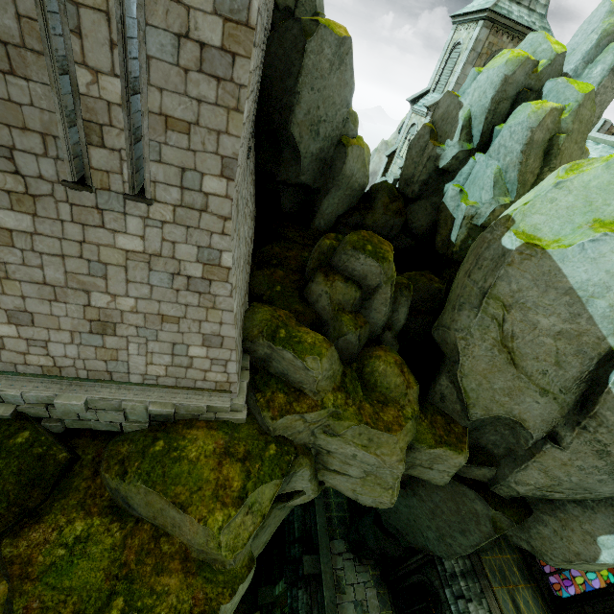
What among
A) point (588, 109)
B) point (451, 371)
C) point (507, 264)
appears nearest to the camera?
point (507, 264)

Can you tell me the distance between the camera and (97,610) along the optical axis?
18.4ft

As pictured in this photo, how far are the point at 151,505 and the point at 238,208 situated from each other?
7029 mm

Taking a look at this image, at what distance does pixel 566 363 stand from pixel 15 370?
14.0 m

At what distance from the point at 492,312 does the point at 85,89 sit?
414 inches

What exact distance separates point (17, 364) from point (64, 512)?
342cm

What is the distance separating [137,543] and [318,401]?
203 inches

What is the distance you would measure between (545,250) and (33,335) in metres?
12.7

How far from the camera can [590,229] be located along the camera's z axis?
7922 millimetres

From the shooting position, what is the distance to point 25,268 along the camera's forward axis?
19.6ft

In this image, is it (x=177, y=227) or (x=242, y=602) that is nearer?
(x=177, y=227)

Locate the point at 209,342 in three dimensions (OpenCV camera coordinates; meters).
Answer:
(-2.34, 0.84, 7.38)

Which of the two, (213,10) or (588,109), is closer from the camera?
(213,10)

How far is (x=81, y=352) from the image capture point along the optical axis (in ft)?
23.1

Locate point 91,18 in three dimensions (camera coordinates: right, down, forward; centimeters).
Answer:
(-289, -387, 412)

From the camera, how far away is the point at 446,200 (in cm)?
1542

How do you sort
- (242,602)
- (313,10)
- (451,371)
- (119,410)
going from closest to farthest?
(119,410)
(451,371)
(313,10)
(242,602)

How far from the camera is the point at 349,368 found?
10.3 m

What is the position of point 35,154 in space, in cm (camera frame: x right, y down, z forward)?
(-449, -251, 507)

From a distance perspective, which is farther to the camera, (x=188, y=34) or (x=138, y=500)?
(x=138, y=500)

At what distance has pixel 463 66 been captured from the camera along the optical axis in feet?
76.2

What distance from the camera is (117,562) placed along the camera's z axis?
6.18 meters

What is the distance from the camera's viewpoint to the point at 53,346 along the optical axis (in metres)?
6.87
